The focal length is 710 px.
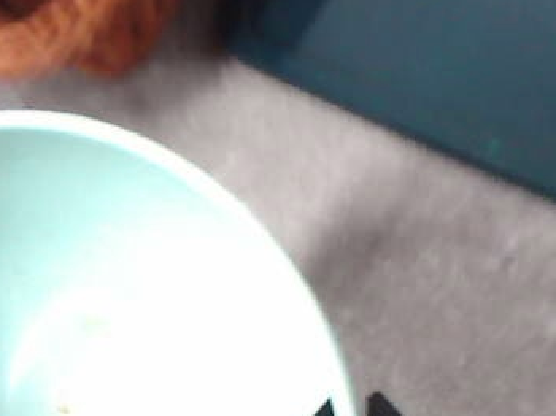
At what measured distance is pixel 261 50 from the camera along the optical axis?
0.288 m

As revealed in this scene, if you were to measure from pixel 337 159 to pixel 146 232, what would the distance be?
0.127m

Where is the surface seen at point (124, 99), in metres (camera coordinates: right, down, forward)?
(-0.062, -0.044, 0.304)

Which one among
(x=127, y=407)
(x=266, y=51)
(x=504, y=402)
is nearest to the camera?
(x=127, y=407)

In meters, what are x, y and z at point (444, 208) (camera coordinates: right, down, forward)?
(0.057, 0.000, 0.244)

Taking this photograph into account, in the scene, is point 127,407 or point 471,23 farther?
point 471,23

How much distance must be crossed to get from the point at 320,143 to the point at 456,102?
0.171 ft

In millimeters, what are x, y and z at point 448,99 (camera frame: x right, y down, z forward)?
(61, -39, 254)

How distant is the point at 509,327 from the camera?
0.223 m

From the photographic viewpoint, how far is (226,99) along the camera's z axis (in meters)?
0.289

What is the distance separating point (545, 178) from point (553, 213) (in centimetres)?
1.2

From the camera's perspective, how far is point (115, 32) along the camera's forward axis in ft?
0.896

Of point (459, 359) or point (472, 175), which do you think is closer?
point (459, 359)

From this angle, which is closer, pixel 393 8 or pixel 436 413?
pixel 436 413

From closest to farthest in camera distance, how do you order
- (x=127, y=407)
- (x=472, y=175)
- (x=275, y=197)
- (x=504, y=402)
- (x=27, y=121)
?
(x=27, y=121) → (x=127, y=407) → (x=504, y=402) → (x=472, y=175) → (x=275, y=197)

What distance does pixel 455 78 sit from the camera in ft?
0.840

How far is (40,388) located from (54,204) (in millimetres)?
48

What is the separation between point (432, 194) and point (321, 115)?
0.054 metres

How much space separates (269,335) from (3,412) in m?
0.063

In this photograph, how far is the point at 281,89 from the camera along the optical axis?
0.282 meters

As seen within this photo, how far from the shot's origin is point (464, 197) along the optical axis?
243 millimetres

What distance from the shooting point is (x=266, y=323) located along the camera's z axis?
15.0cm

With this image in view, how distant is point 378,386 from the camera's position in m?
0.229
